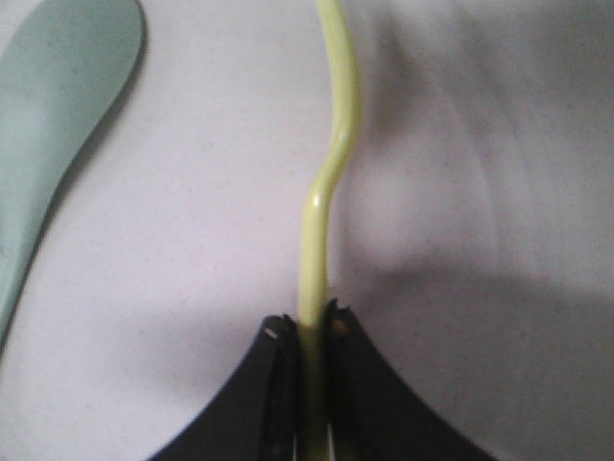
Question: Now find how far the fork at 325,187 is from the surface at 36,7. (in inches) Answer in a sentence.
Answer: The real-world distance between the surface at 36,7 and the fork at 325,187 is approximately 3.9 in.

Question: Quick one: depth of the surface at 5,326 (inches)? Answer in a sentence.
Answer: The camera sees the surface at 5,326 at a depth of 6.0 in.

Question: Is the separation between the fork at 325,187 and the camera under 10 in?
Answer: yes

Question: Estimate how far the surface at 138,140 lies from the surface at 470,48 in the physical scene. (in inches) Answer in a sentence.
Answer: In the real scene, the surface at 470,48 and the surface at 138,140 are separated by 3.8 in, point to point.

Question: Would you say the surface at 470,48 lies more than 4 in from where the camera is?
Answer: yes

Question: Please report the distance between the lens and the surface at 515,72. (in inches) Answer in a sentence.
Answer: The surface at 515,72 lies at roughly 5.1 in from the camera.

